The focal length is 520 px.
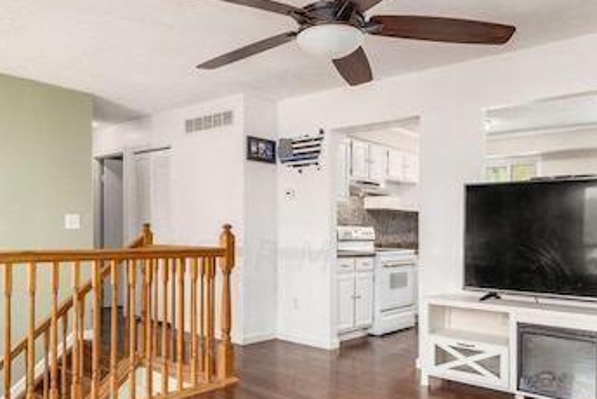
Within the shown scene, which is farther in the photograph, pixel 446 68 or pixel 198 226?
pixel 198 226

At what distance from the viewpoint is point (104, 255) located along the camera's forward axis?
2.95 metres

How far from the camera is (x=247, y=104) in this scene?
5269mm

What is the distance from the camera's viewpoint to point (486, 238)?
3.91 metres

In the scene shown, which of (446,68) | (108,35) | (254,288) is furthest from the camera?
(254,288)

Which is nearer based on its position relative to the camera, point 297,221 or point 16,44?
point 16,44

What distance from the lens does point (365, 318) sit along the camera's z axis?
549 cm

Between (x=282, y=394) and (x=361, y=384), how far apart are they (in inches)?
25.9

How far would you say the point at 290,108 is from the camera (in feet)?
18.0

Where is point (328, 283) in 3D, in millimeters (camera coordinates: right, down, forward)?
(286, 826, 4987)

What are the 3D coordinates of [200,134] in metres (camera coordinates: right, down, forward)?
(-1.06, -0.68, 5.63)

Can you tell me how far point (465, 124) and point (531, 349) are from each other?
5.88 ft

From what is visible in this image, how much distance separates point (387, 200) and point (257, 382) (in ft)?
11.4

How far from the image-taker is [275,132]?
555 cm

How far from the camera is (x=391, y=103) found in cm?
471

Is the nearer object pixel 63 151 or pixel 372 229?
pixel 63 151

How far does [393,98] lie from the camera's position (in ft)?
15.4

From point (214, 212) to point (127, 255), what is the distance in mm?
2390

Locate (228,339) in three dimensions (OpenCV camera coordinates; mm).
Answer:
(-516, 1025, 3685)

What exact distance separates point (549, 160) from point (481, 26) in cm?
544

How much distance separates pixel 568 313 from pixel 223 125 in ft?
11.6

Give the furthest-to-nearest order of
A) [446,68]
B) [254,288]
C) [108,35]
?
[254,288]
[446,68]
[108,35]

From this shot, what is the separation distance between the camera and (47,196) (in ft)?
15.9
